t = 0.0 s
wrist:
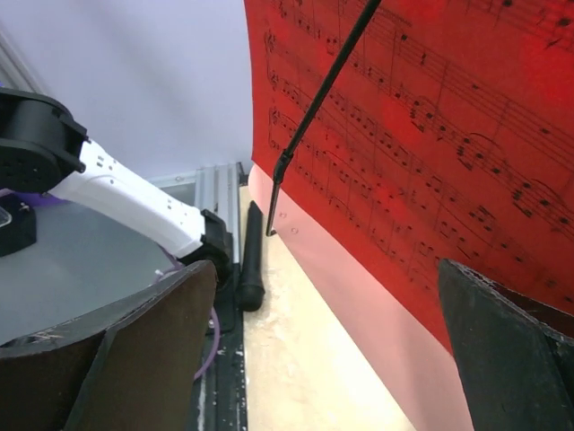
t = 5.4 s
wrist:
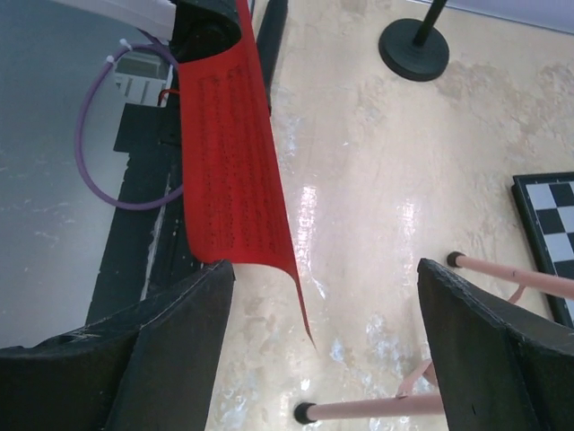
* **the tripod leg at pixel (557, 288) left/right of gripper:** right
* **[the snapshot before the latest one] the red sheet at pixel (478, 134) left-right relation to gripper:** right
